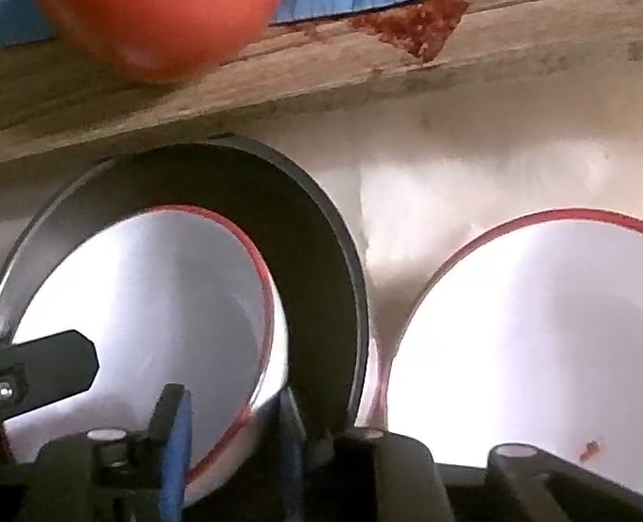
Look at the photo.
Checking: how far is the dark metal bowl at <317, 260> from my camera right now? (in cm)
approximately 16.9 cm
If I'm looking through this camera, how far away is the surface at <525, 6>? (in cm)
approximately 15.1 cm
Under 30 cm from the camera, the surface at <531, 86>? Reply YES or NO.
YES
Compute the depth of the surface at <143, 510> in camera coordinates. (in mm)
approximately 96 mm
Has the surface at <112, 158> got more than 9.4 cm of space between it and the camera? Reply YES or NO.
YES
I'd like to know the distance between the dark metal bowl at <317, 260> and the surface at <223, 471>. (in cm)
approximately 5.5 cm
